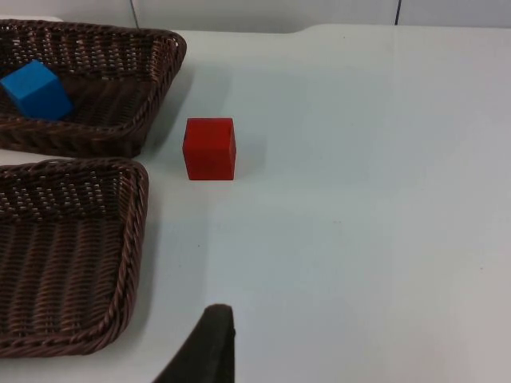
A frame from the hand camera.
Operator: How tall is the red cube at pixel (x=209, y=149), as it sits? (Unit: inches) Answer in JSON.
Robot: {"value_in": 1.9}
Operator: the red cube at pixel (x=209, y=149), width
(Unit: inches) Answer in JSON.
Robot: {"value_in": 2.2}
